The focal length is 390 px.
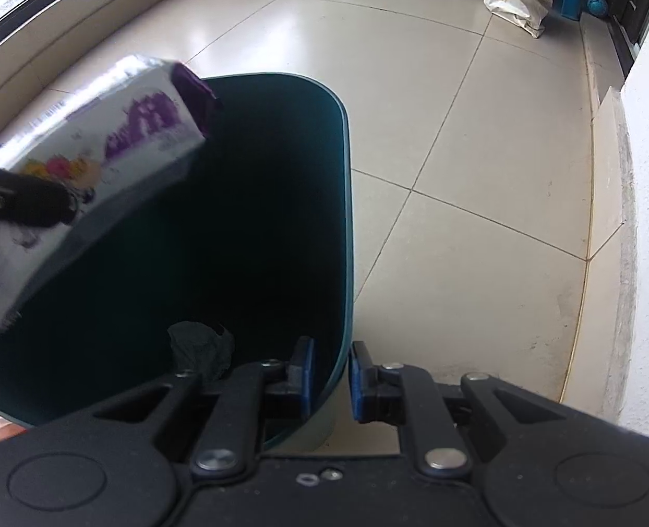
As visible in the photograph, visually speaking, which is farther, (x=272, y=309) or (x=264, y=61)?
(x=264, y=61)

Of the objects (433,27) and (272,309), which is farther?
(433,27)

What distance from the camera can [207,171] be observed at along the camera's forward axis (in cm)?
26.7

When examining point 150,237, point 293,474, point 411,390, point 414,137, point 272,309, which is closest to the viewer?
point 293,474

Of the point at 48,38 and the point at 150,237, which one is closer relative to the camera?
the point at 150,237

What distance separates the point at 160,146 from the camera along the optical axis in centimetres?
15.3

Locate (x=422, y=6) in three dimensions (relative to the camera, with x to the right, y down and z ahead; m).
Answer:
(0.266, -0.711, 0.866)

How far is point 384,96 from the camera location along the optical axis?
0.652 m

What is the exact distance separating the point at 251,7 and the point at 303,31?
0.258m

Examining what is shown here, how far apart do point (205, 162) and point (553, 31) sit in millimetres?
1097

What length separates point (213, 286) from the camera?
1.327 feet

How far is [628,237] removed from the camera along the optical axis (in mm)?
353

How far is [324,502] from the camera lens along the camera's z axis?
1.91 inches

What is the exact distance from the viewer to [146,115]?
14.2 cm

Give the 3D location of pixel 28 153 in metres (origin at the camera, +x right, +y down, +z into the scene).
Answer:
(-0.117, -0.043, 0.114)

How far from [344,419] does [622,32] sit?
4.003ft

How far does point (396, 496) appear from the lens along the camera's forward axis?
49 mm

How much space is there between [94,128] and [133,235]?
0.185m

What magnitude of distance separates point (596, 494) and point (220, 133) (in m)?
0.255

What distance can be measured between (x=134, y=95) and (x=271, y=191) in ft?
0.488

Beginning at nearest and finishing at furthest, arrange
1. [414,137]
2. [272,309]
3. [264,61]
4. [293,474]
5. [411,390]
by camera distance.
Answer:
[293,474], [411,390], [272,309], [414,137], [264,61]

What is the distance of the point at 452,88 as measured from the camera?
66.0 centimetres

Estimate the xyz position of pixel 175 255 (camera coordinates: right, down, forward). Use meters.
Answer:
(-0.144, -0.007, 0.351)
